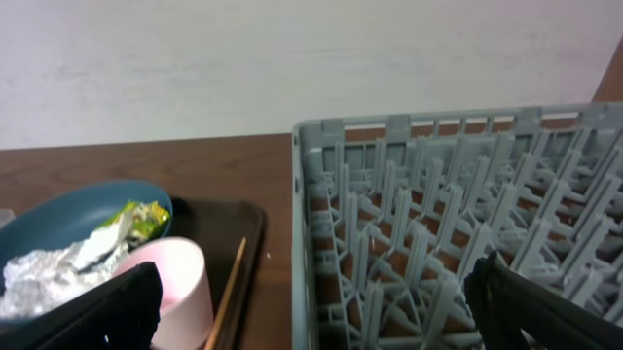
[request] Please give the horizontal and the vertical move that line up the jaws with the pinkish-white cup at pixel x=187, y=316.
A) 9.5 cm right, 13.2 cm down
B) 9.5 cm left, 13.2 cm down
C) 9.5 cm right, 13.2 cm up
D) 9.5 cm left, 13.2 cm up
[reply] B) 9.5 cm left, 13.2 cm down
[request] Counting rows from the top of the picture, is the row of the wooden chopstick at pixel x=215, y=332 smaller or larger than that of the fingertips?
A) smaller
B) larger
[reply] B) larger
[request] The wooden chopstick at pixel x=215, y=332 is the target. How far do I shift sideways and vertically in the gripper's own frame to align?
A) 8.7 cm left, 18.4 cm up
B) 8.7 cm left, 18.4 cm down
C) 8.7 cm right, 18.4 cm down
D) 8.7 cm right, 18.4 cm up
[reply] B) 8.7 cm left, 18.4 cm down
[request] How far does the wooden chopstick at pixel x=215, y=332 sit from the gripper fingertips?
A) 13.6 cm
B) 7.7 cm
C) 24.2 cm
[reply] C) 24.2 cm
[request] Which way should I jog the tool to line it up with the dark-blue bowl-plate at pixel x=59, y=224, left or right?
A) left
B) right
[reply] A) left
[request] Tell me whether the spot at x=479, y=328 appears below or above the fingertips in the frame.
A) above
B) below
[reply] B) below
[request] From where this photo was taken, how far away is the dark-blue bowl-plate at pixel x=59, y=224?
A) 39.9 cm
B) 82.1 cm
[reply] A) 39.9 cm
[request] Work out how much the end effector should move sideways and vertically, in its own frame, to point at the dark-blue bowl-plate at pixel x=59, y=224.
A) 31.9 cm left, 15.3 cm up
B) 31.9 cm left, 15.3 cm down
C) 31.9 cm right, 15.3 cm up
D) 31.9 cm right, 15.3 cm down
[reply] B) 31.9 cm left, 15.3 cm down
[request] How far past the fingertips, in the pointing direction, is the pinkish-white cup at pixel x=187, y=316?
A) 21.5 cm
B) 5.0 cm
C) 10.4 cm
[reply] C) 10.4 cm
